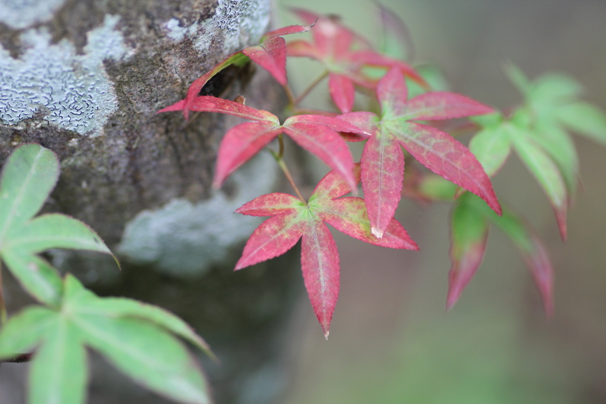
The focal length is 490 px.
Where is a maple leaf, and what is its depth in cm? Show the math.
Location: (271, 128)
Edges: (158, 111), (367, 135)
Size in the image = √((367 − 158)² + (135 − 111)²) = 210 px
Real size ≈ 4.3 cm
Distance = focal length × real size / size in the image = 490 × 4.3 / 210 = 10.0 cm
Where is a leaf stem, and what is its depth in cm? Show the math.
Location: (286, 170)
Edges: (280, 137), (303, 201)
Size in the image = √((303 − 280)² + (201 − 137)²) = 68 px
Real size ≈ 1.9 cm
Distance = focal length × real size / size in the image = 490 × 1.9 / 68 = 13.7 cm
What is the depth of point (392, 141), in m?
0.115
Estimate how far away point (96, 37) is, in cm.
10.0
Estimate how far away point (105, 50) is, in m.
0.102
